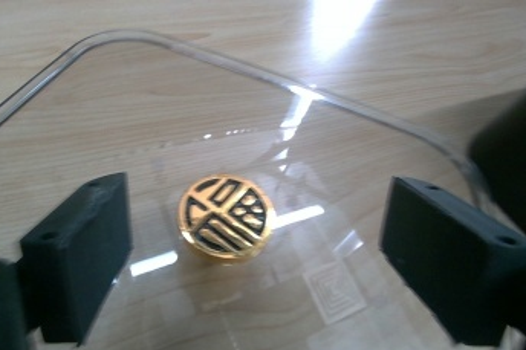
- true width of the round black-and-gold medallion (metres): 0.032
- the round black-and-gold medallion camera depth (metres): 0.113
